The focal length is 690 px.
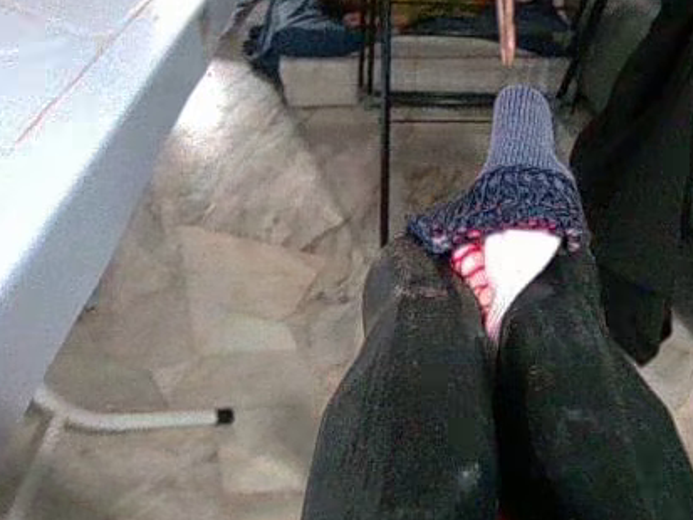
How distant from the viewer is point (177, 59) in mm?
377

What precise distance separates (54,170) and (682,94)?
1.981 feet

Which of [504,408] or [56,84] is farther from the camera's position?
[56,84]

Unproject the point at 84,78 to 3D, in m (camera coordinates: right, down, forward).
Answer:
(-0.123, -0.087, 0.335)

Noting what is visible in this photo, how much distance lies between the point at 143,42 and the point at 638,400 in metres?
0.366

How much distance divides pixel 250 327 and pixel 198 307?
0.346 ft

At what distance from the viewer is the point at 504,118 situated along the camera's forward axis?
105 mm

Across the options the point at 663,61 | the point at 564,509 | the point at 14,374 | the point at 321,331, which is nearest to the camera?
the point at 564,509

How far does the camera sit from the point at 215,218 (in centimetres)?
142.8

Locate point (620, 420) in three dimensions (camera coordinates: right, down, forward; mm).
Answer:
(24, 14, 59)

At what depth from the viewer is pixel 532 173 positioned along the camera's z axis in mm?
85

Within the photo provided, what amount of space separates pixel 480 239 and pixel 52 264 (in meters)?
0.192

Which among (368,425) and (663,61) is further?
(663,61)

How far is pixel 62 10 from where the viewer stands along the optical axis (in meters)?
0.417

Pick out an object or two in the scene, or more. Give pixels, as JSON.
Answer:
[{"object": "dark blue knitted collar", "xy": [509, 161]}]

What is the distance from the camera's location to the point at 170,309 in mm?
1223

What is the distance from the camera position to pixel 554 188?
8.3cm

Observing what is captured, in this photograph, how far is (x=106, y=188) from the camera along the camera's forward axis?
27.9 cm
